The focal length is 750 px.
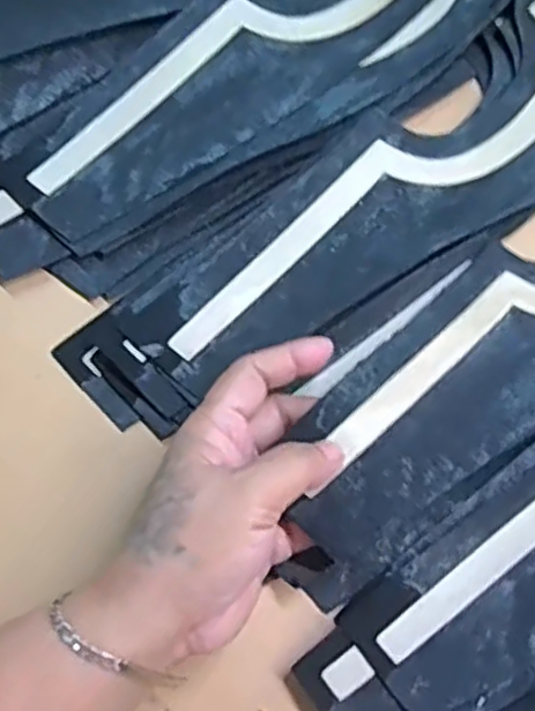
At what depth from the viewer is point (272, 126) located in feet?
1.28

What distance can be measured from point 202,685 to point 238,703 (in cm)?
1.6

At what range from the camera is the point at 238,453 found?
0.29m

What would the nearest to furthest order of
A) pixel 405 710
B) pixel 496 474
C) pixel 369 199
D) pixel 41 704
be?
pixel 41 704
pixel 405 710
pixel 496 474
pixel 369 199

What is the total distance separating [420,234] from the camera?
0.37 metres

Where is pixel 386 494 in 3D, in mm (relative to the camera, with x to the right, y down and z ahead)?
(49, 56, 308)

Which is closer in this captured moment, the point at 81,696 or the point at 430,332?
the point at 81,696

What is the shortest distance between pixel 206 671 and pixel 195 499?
0.10 metres

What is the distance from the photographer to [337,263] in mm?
367

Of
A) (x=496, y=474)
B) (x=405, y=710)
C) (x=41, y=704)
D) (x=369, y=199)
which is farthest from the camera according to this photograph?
(x=369, y=199)

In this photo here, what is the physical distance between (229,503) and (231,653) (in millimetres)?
91

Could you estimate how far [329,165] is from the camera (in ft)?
1.24

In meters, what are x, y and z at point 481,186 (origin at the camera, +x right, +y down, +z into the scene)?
(0.112, -0.088, 0.383)

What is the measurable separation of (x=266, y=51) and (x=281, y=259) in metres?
0.12

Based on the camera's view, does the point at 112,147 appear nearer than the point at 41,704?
No

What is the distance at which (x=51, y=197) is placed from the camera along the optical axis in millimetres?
370

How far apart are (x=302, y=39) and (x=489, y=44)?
10.8cm

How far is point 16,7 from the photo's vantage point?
364mm

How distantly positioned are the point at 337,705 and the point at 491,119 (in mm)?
298

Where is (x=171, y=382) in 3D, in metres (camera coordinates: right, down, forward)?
(-0.043, 0.012, 0.349)

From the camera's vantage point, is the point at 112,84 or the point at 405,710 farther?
the point at 112,84

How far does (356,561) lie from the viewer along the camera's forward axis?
33.2 centimetres

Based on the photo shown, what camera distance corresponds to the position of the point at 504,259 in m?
0.36
